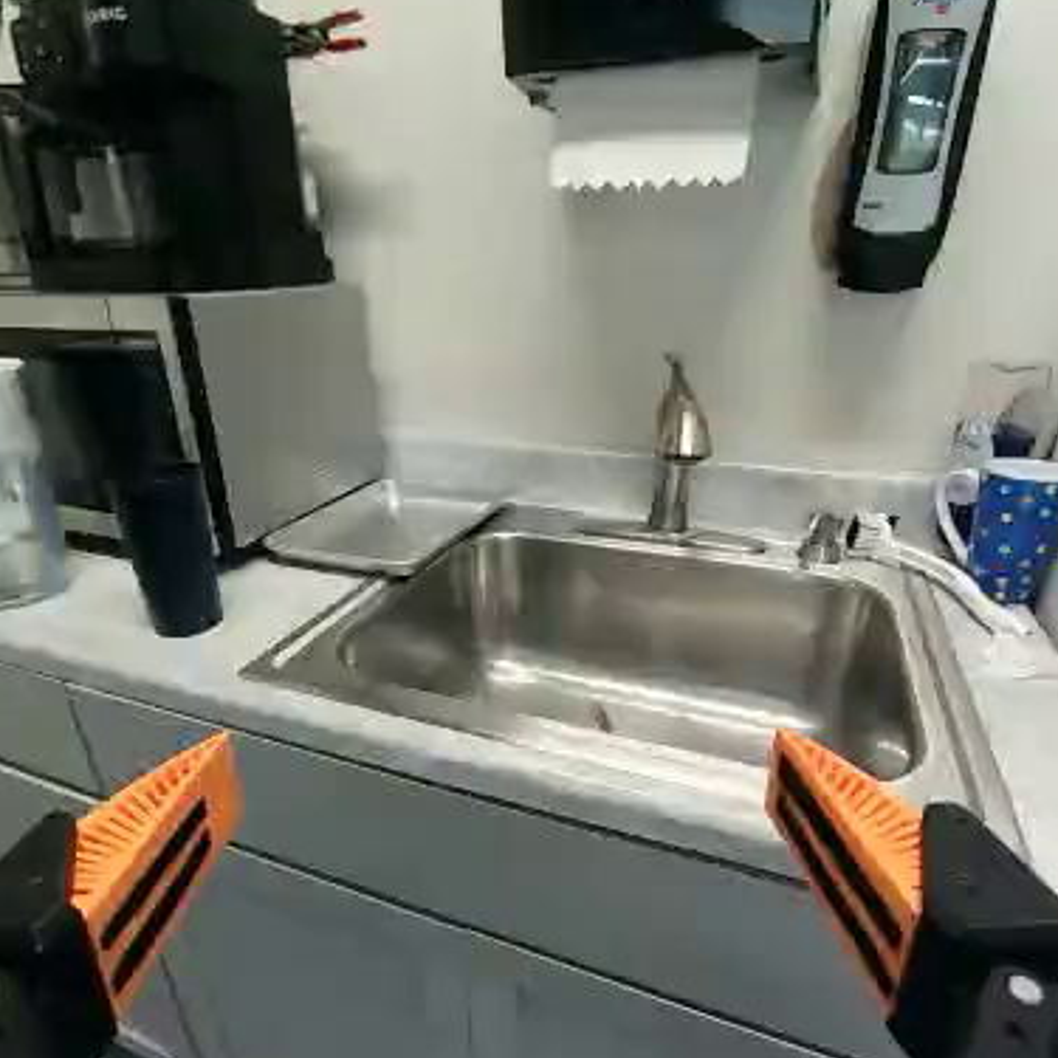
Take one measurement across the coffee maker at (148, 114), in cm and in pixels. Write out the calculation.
Physical size ≈ 35.3 cm
Edges: (3, 145), (288, 86)
Apparent size = √((288 − 3)² + (145 − 86)²) = 291 px
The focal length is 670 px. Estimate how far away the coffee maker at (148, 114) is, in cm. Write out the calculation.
Depth = focal length × physical size / apparent size = 670 × 35.3 / 291 = 81.3 cm
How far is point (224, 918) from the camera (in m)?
0.776
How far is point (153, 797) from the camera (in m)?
0.146
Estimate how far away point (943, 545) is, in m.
0.809
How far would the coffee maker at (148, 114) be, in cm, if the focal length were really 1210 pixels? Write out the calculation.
Depth = focal length × physical size / apparent size = 1210 × 35.3 / 291 = 146.8 cm
